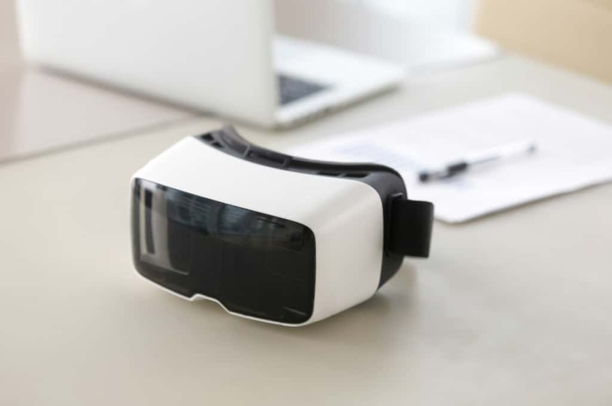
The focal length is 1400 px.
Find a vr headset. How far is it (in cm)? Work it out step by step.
Position in the image: (270, 227)
Edge pixels: (133, 215), (427, 244)
Size in pixels = √((427 − 133)² + (244 − 215)²) = 295 px
Real size ≈ 22.6 cm
Depth = focal length × real size ÷ size in pixels = 1400 × 22.6 ÷ 295 = 107.3 cm
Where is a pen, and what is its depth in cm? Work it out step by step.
Position in the image: (477, 160)
Edge pixels: (418, 178), (535, 144)
Size in pixels = √((535 − 418)² + (178 − 144)²) = 122 px
Real size ≈ 11.9 cm
Depth = focal length × real size ÷ size in pixels = 1400 × 11.9 ÷ 122 = 136.6 cm
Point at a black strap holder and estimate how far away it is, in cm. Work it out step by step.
Position in the image: (409, 226)
Edge pixels: (402, 194), (412, 256)
Size in pixels = √((412 − 402)² + (256 − 194)²) = 63 px
Real size ≈ 4.9 cm
Depth = focal length × real size ÷ size in pixels = 1400 × 4.9 ÷ 63 = 108.9 cm
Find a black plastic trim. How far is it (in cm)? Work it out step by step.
Position in the image: (351, 171)
Edge pixels: (212, 131), (429, 234)
Size in pixels = √((429 − 212)² + (234 − 131)²) = 240 px
Real size ≈ 18.9 cm
Depth = focal length × real size ÷ size in pixels = 1400 × 18.9 ÷ 240 = 110.2 cm
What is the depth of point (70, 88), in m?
1.589
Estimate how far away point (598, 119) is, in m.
1.553
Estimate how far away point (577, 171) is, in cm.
137.5
